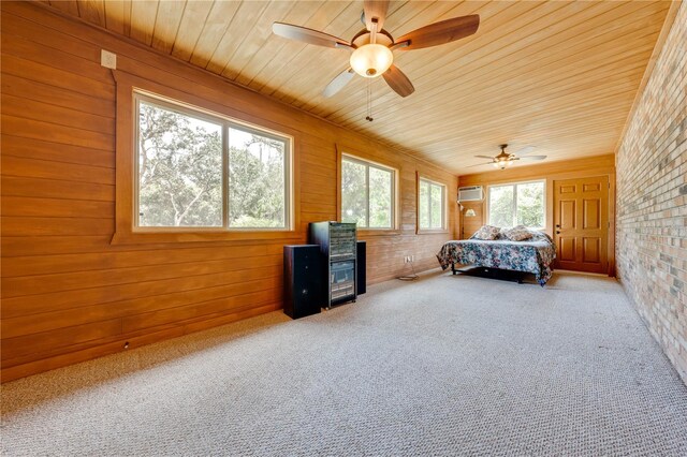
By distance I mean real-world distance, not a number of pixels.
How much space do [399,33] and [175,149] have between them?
2.28 metres

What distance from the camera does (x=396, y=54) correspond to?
7.63 feet

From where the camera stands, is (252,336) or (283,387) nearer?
(283,387)

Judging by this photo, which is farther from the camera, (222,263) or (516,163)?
(516,163)

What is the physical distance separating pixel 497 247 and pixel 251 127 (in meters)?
4.53

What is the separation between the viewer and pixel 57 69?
1917 mm

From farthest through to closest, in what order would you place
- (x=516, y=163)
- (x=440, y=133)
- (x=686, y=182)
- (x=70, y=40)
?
(x=516, y=163) → (x=440, y=133) → (x=70, y=40) → (x=686, y=182)

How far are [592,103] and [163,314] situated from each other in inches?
211

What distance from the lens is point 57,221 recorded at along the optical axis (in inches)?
75.0

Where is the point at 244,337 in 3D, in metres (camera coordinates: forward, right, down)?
(2.45, -0.93, 1.02)

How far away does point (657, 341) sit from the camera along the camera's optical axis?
2.20 m

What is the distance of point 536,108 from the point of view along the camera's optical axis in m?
3.38

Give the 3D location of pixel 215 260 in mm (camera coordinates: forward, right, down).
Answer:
(2707, -1333, 329)

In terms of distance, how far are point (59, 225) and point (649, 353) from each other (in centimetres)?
460

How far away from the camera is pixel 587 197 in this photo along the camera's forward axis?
5.56 metres

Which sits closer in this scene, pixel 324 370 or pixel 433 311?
pixel 324 370

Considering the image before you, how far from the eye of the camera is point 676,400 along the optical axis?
150 centimetres

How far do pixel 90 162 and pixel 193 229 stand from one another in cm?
90

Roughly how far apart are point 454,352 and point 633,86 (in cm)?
347

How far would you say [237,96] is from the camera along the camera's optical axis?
289 cm

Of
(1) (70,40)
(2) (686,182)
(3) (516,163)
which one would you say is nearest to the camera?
(2) (686,182)

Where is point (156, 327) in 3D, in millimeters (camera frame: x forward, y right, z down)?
(2344, -1685, 893)

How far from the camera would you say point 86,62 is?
6.65ft
